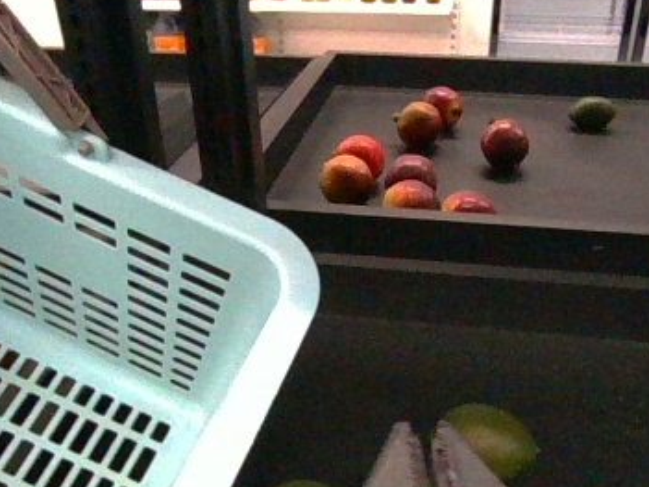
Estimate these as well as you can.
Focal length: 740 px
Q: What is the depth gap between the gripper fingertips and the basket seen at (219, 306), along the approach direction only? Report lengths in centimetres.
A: 24.8
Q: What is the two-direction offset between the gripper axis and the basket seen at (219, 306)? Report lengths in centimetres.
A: left 7.5; down 13.5
